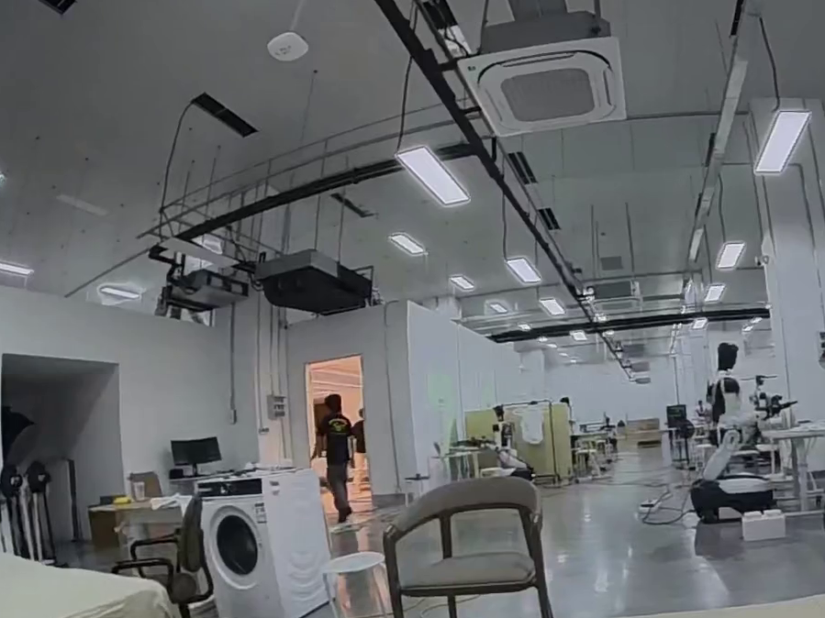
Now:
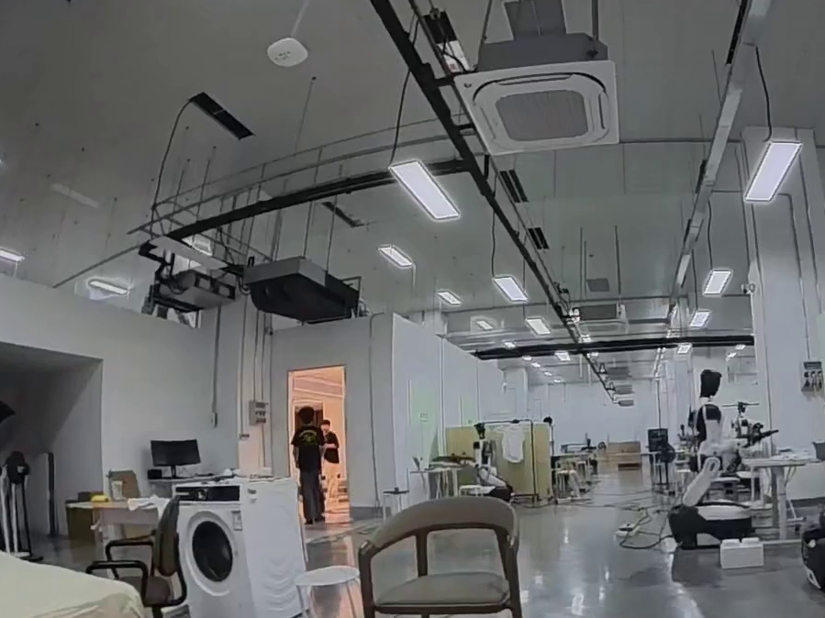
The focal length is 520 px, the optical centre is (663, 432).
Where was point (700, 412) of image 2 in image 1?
[718, 386]
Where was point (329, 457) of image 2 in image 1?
[354, 445]
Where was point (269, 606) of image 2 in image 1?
[295, 596]
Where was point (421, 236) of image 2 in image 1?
[431, 222]
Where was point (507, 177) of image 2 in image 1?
[515, 159]
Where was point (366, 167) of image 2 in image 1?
[373, 156]
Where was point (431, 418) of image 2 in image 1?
[450, 403]
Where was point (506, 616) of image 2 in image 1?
[531, 594]
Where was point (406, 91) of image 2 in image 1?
[409, 78]
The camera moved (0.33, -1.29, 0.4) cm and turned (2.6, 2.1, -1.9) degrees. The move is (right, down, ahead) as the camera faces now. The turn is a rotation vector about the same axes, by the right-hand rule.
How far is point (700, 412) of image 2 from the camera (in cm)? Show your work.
Same point in image 1: (718, 386)
Lens distortion: small
Without the rotation = (718, 386) rotated by (-2.6, -2.1, 1.9) degrees = (700, 411)
Disparity in y = 411 - 412 = -1 px, too small to triangulate
Depth by eye ≈ 445.1 cm
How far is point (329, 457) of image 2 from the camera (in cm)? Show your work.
Same point in image 1: (354, 445)
Lens distortion: too large to triangulate
Depth by eye ≈ 686.6 cm
